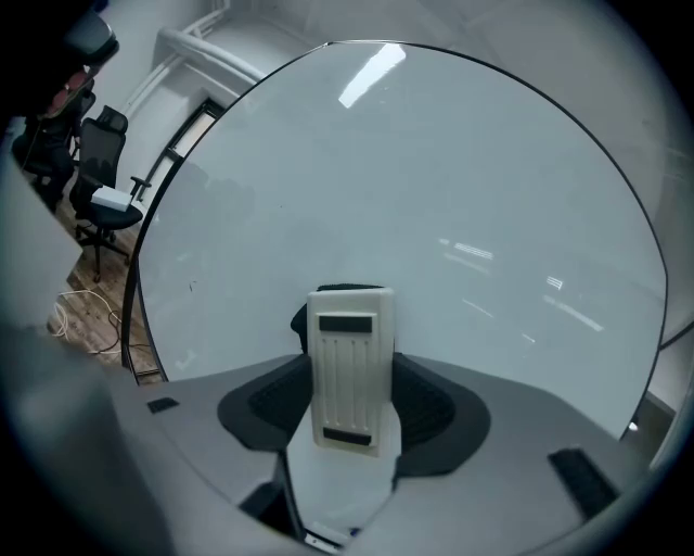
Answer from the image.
Does pixel (305, 403) appear closer to the camera than pixel (334, 124) in this picture?
Answer:
yep
Work out how far the eraser at (349, 368) is from the camera's viewpoint. Use centimetres. Roughly is fine.
Answer:
9cm
In the actual world, pixel (475, 149) is how far from the eraser at (349, 368) in centimetres? Roughly is fine.
Answer:
24cm
So which is further, pixel (344, 128) or pixel (419, 405)?
Answer:
pixel (344, 128)
Given pixel (475, 149) and pixel (355, 331), return the one farther from the camera.
Answer:
pixel (475, 149)
Estimate depth: pixel (501, 268). Use centimetres. Roughly is fine.
Answer:
12cm
